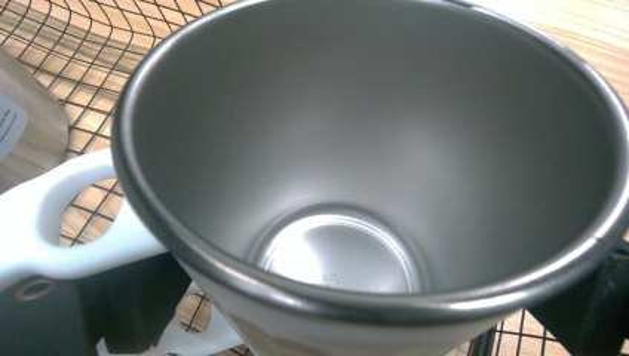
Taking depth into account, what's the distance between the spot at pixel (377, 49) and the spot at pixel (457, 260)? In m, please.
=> Roughly 0.066 m in a straight line.
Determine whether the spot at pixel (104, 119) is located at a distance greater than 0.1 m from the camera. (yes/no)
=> Yes.
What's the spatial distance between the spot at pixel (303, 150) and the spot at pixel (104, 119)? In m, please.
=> ~0.125 m
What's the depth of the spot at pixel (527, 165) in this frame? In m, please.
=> 0.077 m from the camera.
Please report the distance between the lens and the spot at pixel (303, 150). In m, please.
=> It's 0.108 m away.
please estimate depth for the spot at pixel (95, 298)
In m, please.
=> 0.057 m, roughly.
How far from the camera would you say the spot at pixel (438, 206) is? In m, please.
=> Estimated at 0.102 m.
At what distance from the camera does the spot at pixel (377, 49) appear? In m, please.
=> 0.092 m.
